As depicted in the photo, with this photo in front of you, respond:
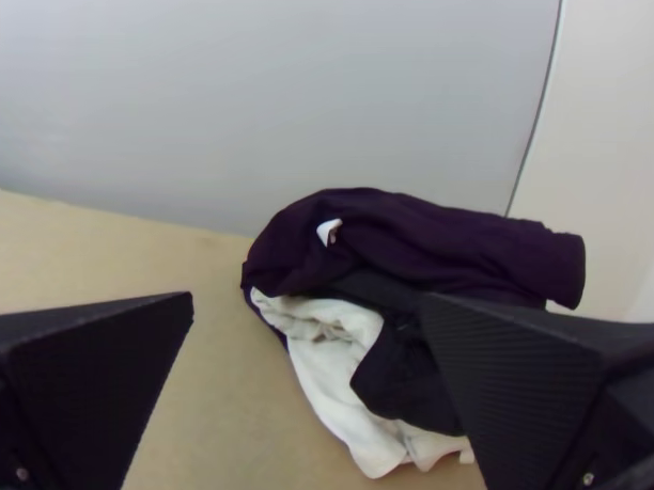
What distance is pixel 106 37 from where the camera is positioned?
438mm

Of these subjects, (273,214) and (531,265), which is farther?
(273,214)

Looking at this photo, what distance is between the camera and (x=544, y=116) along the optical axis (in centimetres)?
64.2

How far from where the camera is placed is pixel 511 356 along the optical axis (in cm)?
6.6

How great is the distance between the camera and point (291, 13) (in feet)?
1.595

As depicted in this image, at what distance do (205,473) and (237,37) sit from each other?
1.833 feet

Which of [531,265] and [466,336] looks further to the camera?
[531,265]

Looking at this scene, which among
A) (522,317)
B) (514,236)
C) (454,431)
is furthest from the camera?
(514,236)

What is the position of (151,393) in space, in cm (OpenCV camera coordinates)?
(-4.4, 3.9, 8.0)

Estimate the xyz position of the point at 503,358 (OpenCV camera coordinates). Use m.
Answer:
(0.037, 0.025, 0.069)

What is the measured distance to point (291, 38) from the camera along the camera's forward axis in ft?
1.659

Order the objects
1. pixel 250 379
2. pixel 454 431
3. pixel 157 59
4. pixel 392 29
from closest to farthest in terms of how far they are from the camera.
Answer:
1. pixel 454 431
2. pixel 250 379
3. pixel 157 59
4. pixel 392 29

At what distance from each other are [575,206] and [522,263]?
1.682ft

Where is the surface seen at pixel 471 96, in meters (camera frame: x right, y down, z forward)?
(0.274, -0.270, 0.606)

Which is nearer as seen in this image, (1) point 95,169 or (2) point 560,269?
(2) point 560,269

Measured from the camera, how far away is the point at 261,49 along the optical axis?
505 millimetres

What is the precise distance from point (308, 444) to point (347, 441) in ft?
0.154

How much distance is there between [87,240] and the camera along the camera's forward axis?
16.97 inches

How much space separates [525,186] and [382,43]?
1.418ft

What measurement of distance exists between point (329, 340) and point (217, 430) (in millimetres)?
129

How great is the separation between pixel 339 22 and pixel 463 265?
0.453m

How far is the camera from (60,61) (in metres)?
0.432

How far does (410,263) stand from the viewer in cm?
26.3
